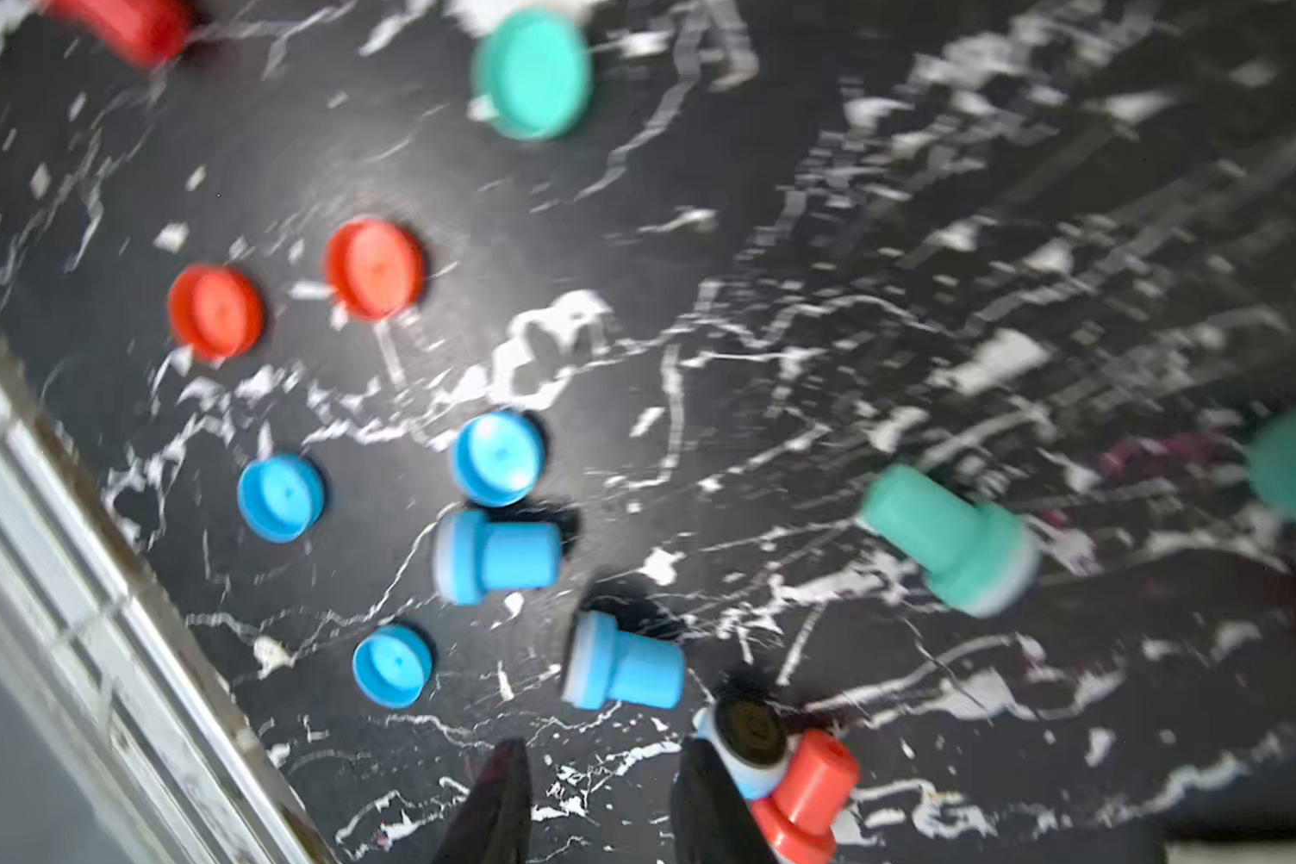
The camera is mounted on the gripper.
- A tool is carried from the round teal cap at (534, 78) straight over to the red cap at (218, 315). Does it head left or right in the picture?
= left
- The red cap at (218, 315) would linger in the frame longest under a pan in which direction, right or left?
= left
